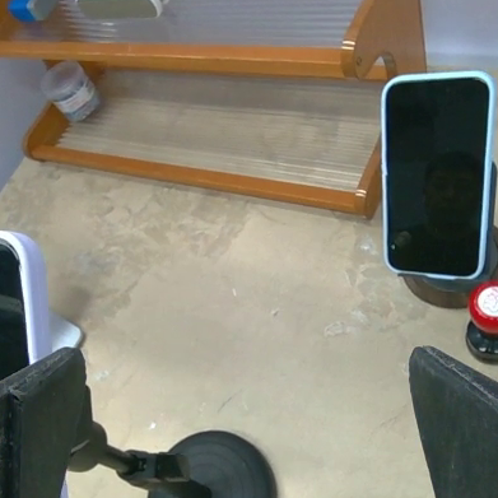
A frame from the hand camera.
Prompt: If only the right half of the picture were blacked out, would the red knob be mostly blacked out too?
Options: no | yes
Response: yes

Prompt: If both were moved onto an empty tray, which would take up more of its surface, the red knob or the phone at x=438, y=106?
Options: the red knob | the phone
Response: the phone

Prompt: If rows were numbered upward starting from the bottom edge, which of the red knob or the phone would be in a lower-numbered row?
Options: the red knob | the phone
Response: the red knob

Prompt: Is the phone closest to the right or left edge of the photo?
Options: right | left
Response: right

